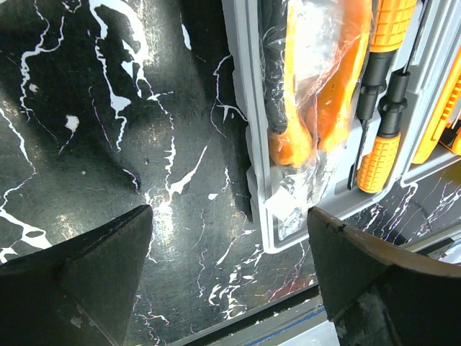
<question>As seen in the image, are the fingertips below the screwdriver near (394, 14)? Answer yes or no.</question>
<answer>yes</answer>
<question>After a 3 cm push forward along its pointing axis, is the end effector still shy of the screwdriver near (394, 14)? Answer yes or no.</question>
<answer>yes</answer>
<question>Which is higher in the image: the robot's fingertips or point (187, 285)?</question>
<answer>the robot's fingertips</answer>
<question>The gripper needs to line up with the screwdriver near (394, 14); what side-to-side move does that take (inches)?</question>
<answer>2.9 right</answer>
